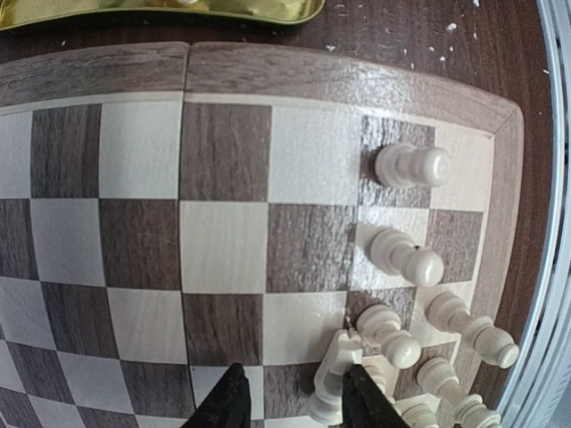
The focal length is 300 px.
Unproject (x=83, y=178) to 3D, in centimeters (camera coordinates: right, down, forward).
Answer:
(-6.8, -1.4, 8.1)

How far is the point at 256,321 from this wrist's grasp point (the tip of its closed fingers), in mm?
25

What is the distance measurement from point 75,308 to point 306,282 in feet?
0.282

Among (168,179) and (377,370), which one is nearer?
(168,179)

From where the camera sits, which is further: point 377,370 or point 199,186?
point 377,370

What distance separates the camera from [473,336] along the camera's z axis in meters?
0.088

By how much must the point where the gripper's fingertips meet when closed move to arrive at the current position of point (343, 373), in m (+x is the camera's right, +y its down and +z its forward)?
(0.016, -0.001, 0.001)

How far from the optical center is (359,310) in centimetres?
10.7

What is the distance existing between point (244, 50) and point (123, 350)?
0.113 meters

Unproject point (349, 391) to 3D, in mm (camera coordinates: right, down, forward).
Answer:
(17, 52, 82)

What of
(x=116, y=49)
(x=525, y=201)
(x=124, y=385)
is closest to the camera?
(x=116, y=49)

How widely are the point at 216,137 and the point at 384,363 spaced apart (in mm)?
109

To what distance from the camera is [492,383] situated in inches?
6.65

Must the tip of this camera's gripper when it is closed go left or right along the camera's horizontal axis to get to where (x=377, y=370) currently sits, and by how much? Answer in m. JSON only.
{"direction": "right", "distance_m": 0.034}

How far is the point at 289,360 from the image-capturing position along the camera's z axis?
0.106 meters

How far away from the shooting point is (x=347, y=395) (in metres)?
0.084

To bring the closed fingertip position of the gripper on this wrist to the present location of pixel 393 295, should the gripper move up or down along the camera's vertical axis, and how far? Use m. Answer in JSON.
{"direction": "up", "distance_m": 0.025}

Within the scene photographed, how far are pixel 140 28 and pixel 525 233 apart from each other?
0.756ft

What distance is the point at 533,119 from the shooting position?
0.443 ft

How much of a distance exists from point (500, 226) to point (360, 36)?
10.4cm

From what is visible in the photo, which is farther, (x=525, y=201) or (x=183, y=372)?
(x=525, y=201)

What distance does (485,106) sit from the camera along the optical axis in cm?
10.1

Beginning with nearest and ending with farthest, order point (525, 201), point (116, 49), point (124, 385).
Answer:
1. point (116, 49)
2. point (124, 385)
3. point (525, 201)

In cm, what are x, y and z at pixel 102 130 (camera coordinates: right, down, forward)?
(-6.1, -2.9, 7.9)

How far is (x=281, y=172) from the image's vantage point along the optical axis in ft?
0.304

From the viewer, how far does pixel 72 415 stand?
0.094 m

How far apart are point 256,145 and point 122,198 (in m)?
0.046
